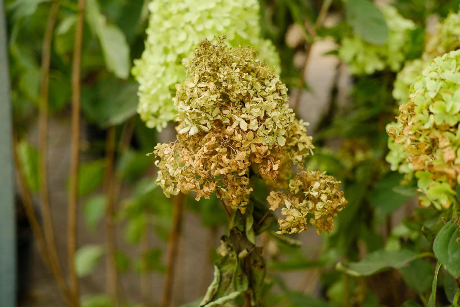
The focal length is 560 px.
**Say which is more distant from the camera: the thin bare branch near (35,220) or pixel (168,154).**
The thin bare branch near (35,220).

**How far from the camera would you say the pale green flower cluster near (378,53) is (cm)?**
82.5 centimetres.

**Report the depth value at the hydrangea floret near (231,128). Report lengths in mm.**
546 millimetres.

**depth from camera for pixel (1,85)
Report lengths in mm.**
753 millimetres.

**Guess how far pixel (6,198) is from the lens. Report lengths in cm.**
76.8 centimetres.

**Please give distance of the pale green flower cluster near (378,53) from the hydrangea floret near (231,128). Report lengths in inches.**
14.8 inches.

